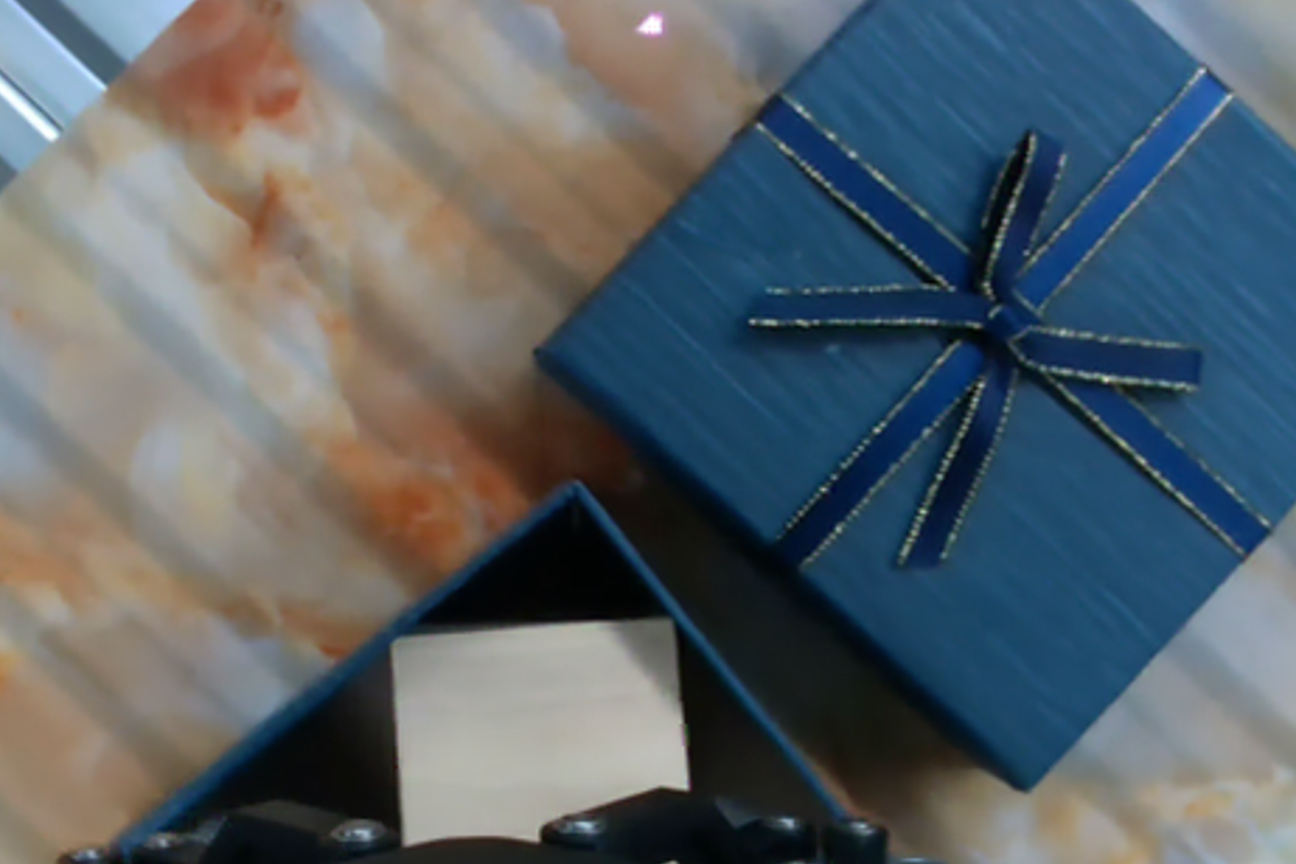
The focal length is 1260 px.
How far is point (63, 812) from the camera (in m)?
0.326
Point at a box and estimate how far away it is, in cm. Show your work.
Pixel: (994, 49)
Edge pixels: (761, 115), (1244, 559)
Apparent size = √((1244 - 761)² + (559 - 115)²) = 656 px
Physical size ≈ 14.8 cm
Depth = focal length · physical size / apparent size = 1260 · 14.8 / 656 = 28.4 cm
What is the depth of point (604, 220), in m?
0.322
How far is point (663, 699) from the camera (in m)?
0.263
